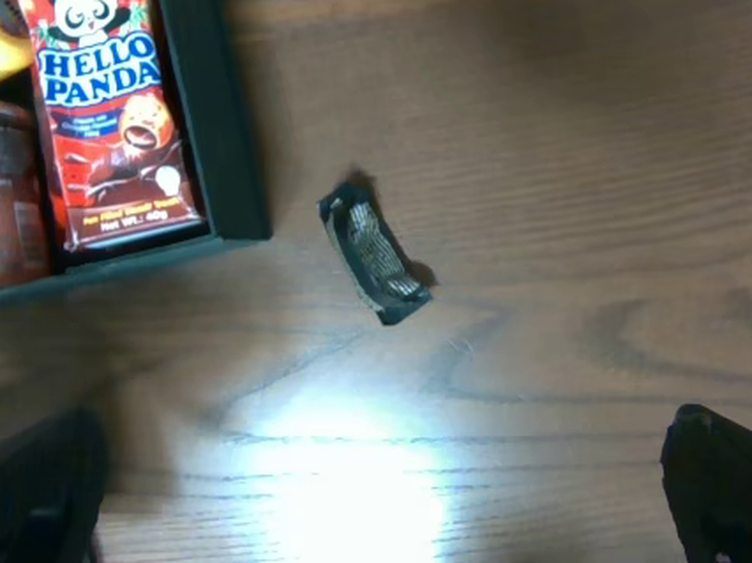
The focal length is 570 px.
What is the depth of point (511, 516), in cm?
32.6
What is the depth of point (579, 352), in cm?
32.3
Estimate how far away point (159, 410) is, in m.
0.35
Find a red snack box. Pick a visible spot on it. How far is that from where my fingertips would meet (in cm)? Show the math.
Where the fingertips would meet: at (381, 452), depth: about 9.5 cm
Red snack box: at (108, 124), depth: about 25.6 cm
Ahead = object depth - fingertip depth = 25.6 - 9.5 = 16.1 cm
Right of the fingertips: about -12.3 cm
Down from the fingertips: about -8.8 cm
Total distance = sqrt(ahead^2 + right^2 + down^2) = sqrt(16.1^2 + (-12.3)^2 + (-8.8)^2) = 22.1 cm
